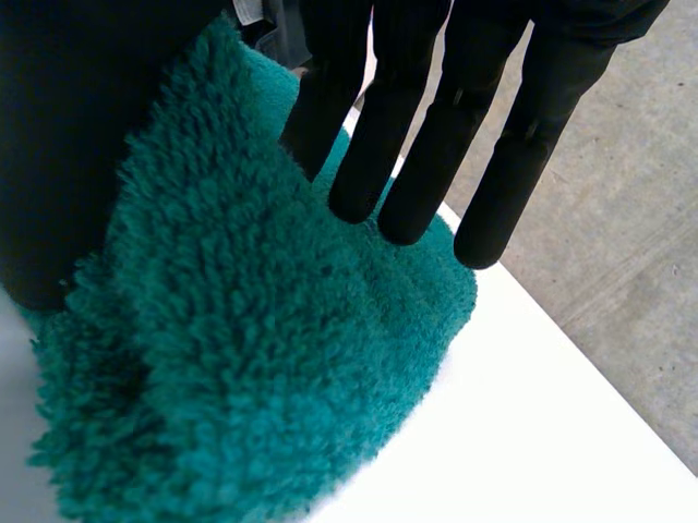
- Determine the distance from pixel (642, 424) to pixel (528, 289).
Options: 20.9 centimeters | 38.2 centimeters
- 20.9 centimeters
- In this image, which is closer: pixel (642, 424) or pixel (609, 109)?
Options: pixel (642, 424) | pixel (609, 109)
- pixel (642, 424)
- Estimate the camera's range to pixel (624, 296).
Options: 98.5 centimeters | 54.3 centimeters
- 54.3 centimeters
- how much behind pixel (665, 438) is pixel (637, 68)
Options: 7.9 centimeters | 4.5 centimeters
- 7.9 centimeters
